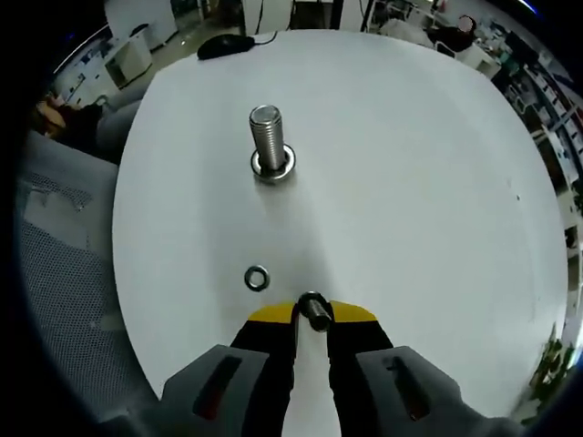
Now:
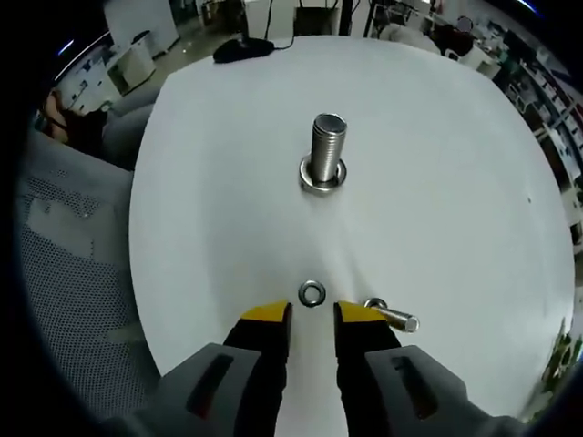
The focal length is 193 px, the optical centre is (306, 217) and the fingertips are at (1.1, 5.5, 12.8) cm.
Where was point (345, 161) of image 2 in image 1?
[295, 150]
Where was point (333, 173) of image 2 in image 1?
[281, 162]
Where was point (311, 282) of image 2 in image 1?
[256, 266]
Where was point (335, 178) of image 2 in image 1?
[283, 167]
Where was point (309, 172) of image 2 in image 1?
[259, 162]
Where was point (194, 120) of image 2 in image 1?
[174, 116]
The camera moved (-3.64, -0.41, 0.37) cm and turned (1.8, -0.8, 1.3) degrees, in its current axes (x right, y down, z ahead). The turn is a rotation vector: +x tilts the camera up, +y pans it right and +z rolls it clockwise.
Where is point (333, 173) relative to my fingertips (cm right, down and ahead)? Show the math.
Same point in image 1: (281, 162)
Lens distortion: small
With the camera's turn undone = (281, 162) rotated by (-1.8, 0.8, -1.3) degrees = (283, 169)
Shift in x = 283 − 333 = -50 px
Pixels from centre = 283 − 306 = -23 px
Depth = (focal length × move right − pixels from centre × move ahead) ÷ shift = (193 × (-3.64) − (-23) × 0.37) ÷ (-50) = (-702.52 − (-8.51)) ÷ (-50) = -694.01 ÷ (-50) = 13.9 cm
Right of the camera ≈ 2.1 cm
Down from the camera ≈ -3.3 cm
Offset = (right, down, depth) − fingertips = (2.1, -3.3, 13.9) − (1.1, 5.5, 12.8) = (1.0, -8.8, 1.1) cm
Would the fingertips close on that exact spot? no
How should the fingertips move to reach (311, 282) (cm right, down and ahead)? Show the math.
Same point in image 1: (256, 266)
Lens distortion: small
With the camera's turn undone = (256, 266) rotated by (-1.8, 0.8, -1.3) degrees = (260, 273)
Shift in x = 260 − 311 = -51 px
Pixels from centre = 260 − 306 = -46 px
Depth = (focal length × move right − pixels from centre × move ahead) ÷ shift = (193 × (-3.64) − (-46) × 0.37) ÷ (-51) = (-702.52 − (-17.02)) ÷ (-51) = -685.5 ÷ (-51) = 13.4 cm
Right of the camera ≈ 0.4 cm
Down from the camera ≈ 4.7 cm
Offset = (right, down, depth) − fingertips = (0.4, 4.7, 13.4) − (1.1, 5.5, 12.8) = (-0.7, -0.8, 0.6) cm
Would the fingertips close on that exact spot? maybe
